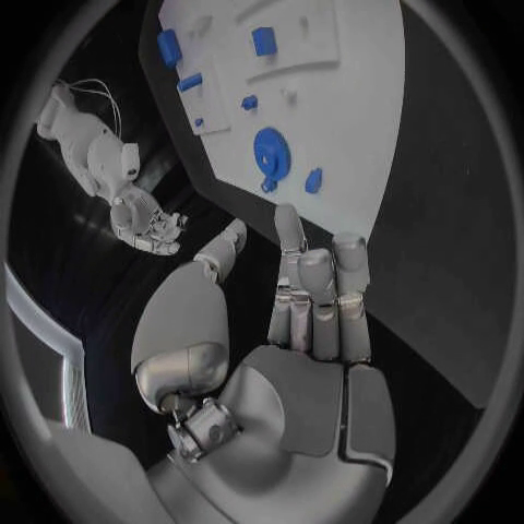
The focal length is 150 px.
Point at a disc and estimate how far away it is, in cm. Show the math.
Position in the image: (271, 154)
Edge pixels: (265, 128), (279, 180)
Size in the image = sqrt((279 - 265)^2 + (180 - 128)^2) = 54 px
Physical size ≈ 6.1 cm
Distance = focal length * physical size / size in the image = 150 * 6.1 / 54 = 16.9 cm
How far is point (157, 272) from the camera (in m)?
0.877
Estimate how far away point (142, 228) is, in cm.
23.3
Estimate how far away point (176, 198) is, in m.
1.216
